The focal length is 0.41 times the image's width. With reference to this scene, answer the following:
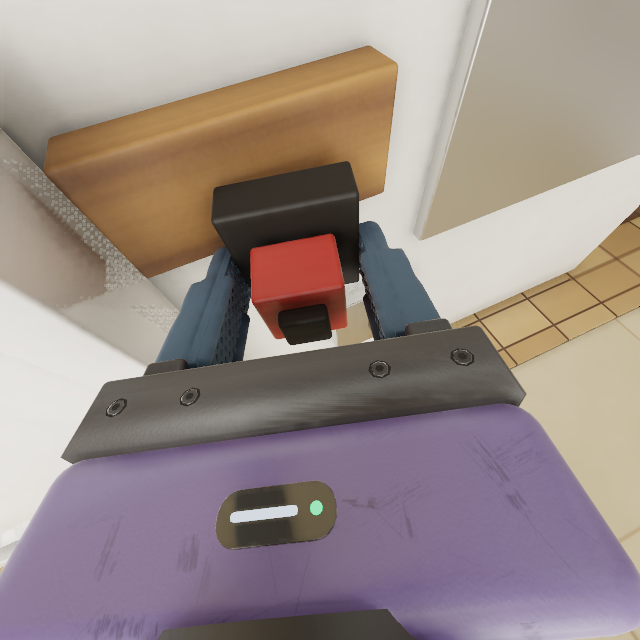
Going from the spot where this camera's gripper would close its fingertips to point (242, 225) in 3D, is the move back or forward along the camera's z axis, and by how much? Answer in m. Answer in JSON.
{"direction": "back", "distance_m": 0.034}

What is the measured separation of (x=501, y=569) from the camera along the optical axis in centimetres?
3.7

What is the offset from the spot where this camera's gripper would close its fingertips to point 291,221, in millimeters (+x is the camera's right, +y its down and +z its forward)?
(-1, -8, -32)

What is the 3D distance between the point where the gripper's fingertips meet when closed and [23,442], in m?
0.197

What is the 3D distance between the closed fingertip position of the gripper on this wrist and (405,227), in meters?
0.130

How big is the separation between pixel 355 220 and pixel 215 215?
0.057m

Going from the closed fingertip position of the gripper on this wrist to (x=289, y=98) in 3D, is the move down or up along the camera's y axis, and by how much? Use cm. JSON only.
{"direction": "up", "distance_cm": 5.3}

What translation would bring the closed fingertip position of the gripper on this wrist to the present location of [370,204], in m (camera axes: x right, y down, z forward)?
(0.046, -0.050, 0.055)

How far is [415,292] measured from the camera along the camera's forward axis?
0.094 metres

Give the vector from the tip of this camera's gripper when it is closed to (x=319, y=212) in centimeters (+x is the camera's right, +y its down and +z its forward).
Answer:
(1.0, -1.1, -3.4)

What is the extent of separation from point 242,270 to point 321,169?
5.8cm

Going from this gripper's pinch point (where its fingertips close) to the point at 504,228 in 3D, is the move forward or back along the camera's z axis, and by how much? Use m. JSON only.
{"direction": "forward", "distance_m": 0.158}

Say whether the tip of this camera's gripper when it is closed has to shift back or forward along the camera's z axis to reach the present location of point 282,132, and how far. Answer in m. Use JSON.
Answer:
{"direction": "back", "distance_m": 0.031}

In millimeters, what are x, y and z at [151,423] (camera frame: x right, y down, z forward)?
(-36, 22, 62)

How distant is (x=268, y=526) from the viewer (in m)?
0.043

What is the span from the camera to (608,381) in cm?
43.0

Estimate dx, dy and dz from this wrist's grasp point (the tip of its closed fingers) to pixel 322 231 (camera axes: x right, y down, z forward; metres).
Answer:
(0.011, -0.006, -0.025)

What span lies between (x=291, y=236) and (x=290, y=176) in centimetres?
2.4

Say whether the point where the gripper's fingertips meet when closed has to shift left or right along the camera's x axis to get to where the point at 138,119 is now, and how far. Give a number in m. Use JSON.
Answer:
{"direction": "left", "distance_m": 0.060}

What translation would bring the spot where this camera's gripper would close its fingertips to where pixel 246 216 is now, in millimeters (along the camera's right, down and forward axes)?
(-19, -9, -37)
